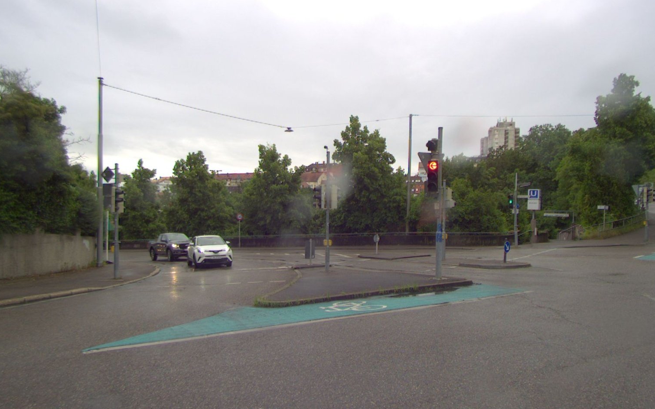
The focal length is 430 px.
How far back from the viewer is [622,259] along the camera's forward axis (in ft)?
54.1

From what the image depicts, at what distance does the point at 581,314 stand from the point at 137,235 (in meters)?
48.9

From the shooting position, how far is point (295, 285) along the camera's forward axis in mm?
10161

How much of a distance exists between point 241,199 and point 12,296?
31.6 meters

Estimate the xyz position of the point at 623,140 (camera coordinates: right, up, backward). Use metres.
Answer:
(22.54, 4.68, -34.04)

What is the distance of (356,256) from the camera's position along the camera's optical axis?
2134 cm

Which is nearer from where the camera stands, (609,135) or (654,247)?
(654,247)

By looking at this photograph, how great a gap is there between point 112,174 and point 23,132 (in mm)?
2854

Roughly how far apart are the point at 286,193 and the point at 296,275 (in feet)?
87.1

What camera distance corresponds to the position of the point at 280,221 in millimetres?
39280

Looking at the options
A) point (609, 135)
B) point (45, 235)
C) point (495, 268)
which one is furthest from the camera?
point (609, 135)

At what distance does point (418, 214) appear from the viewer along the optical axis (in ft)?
103

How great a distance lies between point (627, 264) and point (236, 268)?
1366 centimetres

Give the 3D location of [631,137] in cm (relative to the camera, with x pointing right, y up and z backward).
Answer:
(2306, 484, -3396)

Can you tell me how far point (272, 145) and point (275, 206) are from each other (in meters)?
5.91

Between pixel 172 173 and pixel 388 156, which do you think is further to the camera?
pixel 172 173

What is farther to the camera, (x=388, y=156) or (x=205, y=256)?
(x=388, y=156)

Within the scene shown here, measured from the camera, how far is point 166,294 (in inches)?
395

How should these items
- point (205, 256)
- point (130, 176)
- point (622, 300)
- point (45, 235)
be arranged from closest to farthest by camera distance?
point (622, 300), point (45, 235), point (205, 256), point (130, 176)

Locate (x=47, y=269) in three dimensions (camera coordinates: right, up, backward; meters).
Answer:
(-10.58, -2.34, -15.49)

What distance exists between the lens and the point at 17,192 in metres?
13.7

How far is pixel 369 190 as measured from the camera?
33421 mm

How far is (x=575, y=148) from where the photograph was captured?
118ft
